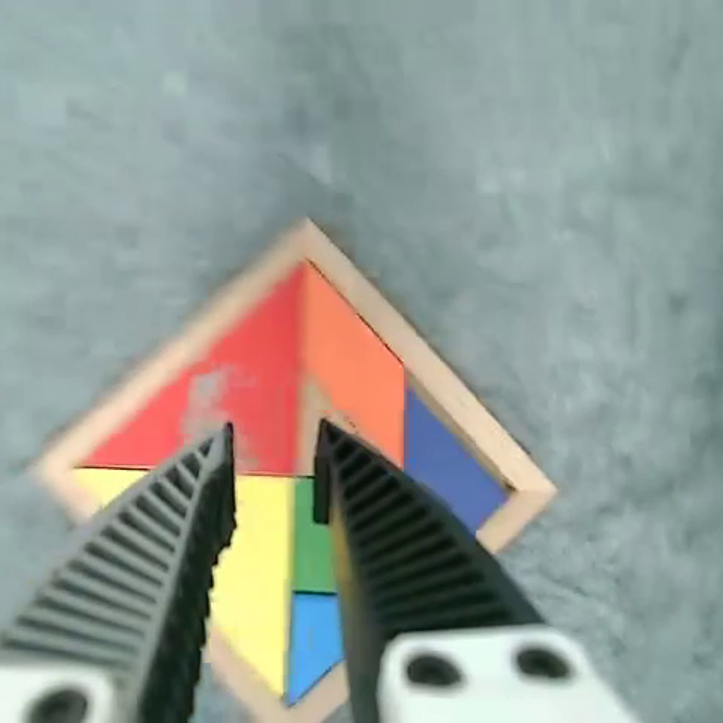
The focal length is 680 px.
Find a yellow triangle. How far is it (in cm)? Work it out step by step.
Position in the image: (252, 576)
Edges: (248, 663), (255, 477)
Apparent size = √((255 − 248)² + (663 − 477)²) = 186 px
True size ≈ 5.8 cm
Distance = focal length × true size ÷ apparent size = 680 × 5.8 ÷ 186 = 21.2 cm
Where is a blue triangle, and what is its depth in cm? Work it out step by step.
Position in the image: (315, 651)
Edges: (314, 684), (319, 594)
Apparent size = √((319 − 314)² + (684 − 594)²) = 90 px
True size ≈ 2.8 cm
Distance = focal length × true size ÷ apparent size = 680 × 2.8 ÷ 90 = 21.2 cm
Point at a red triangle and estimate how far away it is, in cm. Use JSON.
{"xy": [244, 383], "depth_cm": 21.0}
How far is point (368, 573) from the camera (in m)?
0.093
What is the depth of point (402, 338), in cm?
20.8
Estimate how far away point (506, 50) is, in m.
0.207
